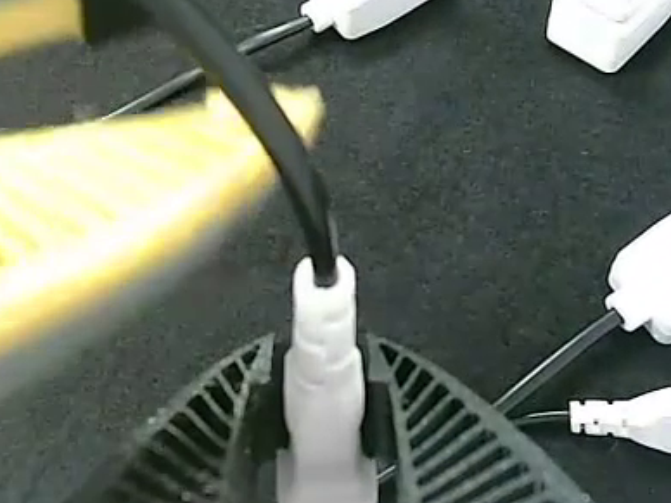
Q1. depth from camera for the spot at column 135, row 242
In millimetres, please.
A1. The camera is 81 mm from the spot at column 135, row 242.

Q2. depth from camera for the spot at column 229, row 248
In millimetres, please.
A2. The camera is 254 mm from the spot at column 229, row 248.

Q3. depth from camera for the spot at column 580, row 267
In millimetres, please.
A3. The camera is 234 mm from the spot at column 580, row 267.

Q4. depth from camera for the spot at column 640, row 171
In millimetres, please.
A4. The camera is 246 mm from the spot at column 640, row 171.

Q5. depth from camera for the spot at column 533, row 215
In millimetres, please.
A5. The camera is 244 mm from the spot at column 533, row 215.

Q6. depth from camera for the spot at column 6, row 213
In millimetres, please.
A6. The camera is 81 mm from the spot at column 6, row 213.

